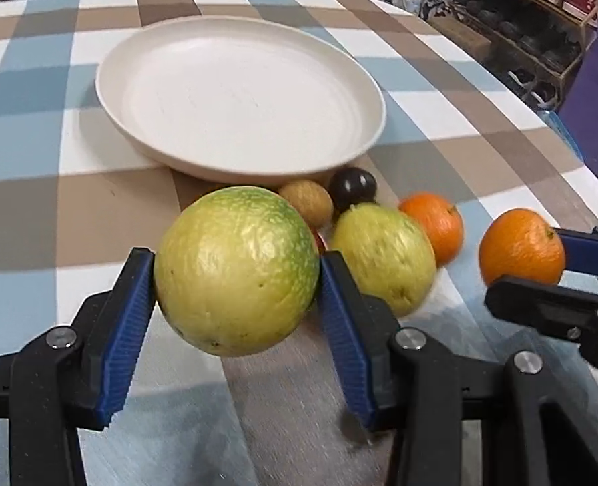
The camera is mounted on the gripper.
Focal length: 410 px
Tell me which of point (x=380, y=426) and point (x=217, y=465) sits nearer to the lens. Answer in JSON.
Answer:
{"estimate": "point (x=380, y=426)"}
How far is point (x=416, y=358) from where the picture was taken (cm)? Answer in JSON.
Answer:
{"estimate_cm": 8.2}
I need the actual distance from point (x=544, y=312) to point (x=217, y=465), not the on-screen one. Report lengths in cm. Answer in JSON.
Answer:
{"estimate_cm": 13.1}
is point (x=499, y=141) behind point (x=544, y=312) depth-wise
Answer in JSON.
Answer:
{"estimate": true}
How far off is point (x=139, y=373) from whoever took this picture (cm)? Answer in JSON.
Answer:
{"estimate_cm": 15.3}
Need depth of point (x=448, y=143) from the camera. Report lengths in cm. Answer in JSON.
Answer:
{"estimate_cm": 31.0}
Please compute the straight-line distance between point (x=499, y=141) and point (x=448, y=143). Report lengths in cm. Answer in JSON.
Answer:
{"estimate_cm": 6.8}
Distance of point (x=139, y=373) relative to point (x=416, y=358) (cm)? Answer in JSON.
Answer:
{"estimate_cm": 11.6}
